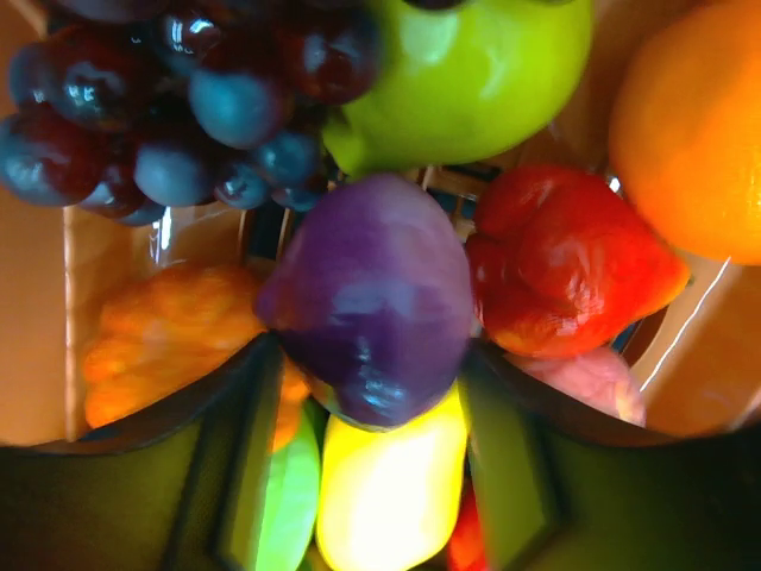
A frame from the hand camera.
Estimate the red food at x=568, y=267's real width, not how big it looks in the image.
5.5 cm
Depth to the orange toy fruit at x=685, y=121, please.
11.6 cm
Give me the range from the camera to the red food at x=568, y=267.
13.2 cm
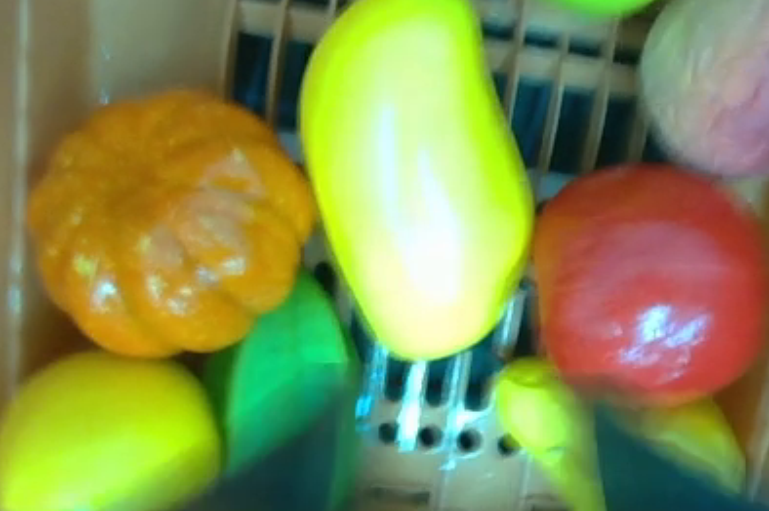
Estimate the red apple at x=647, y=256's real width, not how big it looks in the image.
6.8 cm
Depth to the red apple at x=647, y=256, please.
22.0 cm
